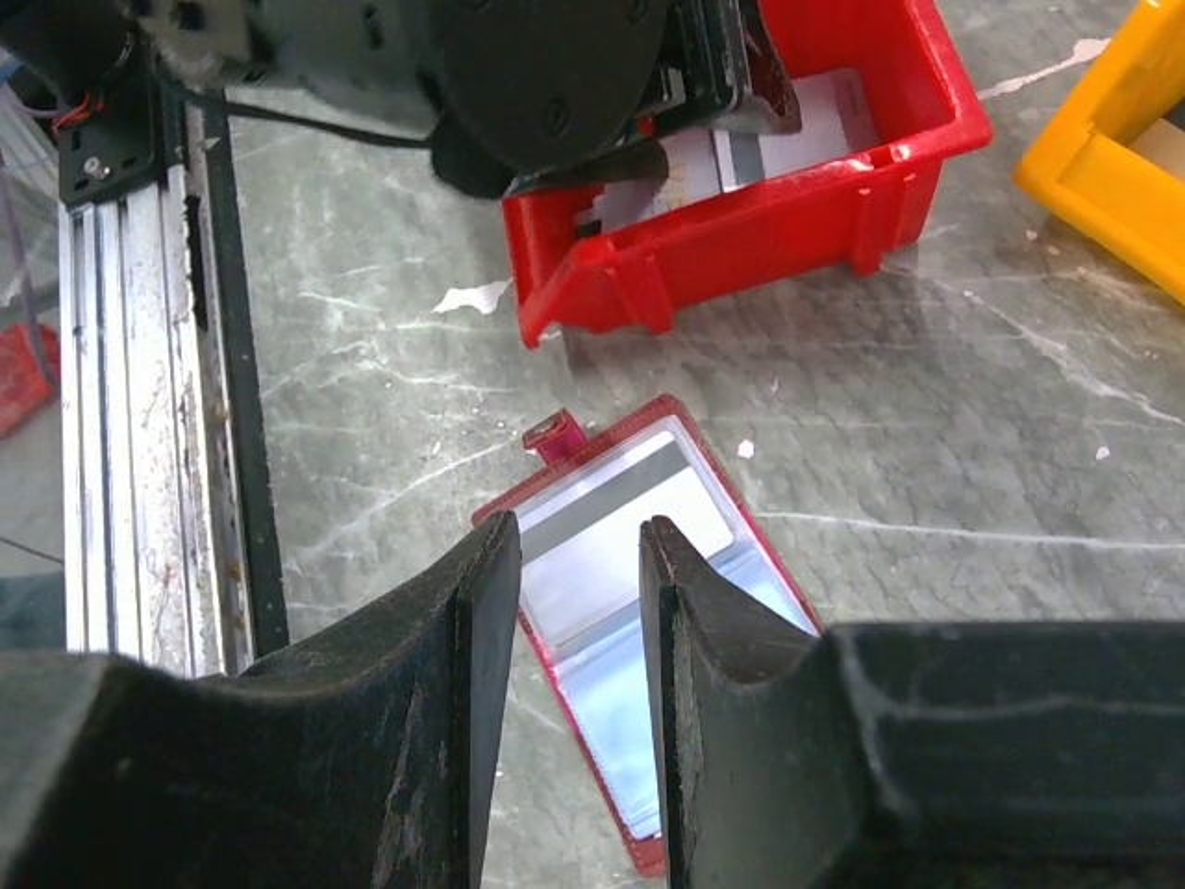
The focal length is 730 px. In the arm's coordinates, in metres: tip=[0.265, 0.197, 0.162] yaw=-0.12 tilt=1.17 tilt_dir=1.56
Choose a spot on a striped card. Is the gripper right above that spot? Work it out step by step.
Striped card: at (621, 486)
Where the gripper would land: (695, 581)
Offset right in the picture ≈ -0.029 m
Offset up in the picture ≈ 0.039 m
Picture right, in the arm's axes = (cos(yaw), sin(yaw)) = (cos(-0.12), sin(-0.12)) = (0.993, -0.120)
Picture up, in the arm's axes = (-sin(yaw), cos(yaw)) = (0.120, 0.993)
Move = offset right * picture right + offset up * picture up = -0.029 * (0.993, -0.120) + 0.039 * (0.120, 0.993) = (-0.024, 0.042) m
Goal = tip + move = (0.265, 0.197) + (-0.024, 0.042) = (0.241, 0.239) m
Distance to move = sqrt((-0.024)^2 + 0.042^2) = 0.048 m
Lined up (within 0.02 m)? 0.048 >= 0.02, so no
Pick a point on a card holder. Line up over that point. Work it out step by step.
Card holder: at (713, 510)
Where the gripper would land: (695, 581)
Offset right in the picture ≈ 0.010 m
Offset up in the picture ≈ 0.026 m
Picture right, in the arm's axes = (cos(yaw), sin(yaw)) = (cos(-0.12), sin(-0.12)) = (0.993, -0.120)
Picture up, in the arm's axes = (-sin(yaw), cos(yaw)) = (0.120, 0.993)
Move = offset right * picture right + offset up * picture up = 0.010 * (0.993, -0.120) + 0.026 * (0.120, 0.993) = (0.013, 0.025) m
Goal = tip + move = (0.265, 0.197) + (0.013, 0.025) = (0.278, 0.222) m
Distance to move = sqrt(0.013^2 + 0.025^2) = 0.028 m
Already lined up (within 0.02 m)? 0.028 >= 0.02, so no
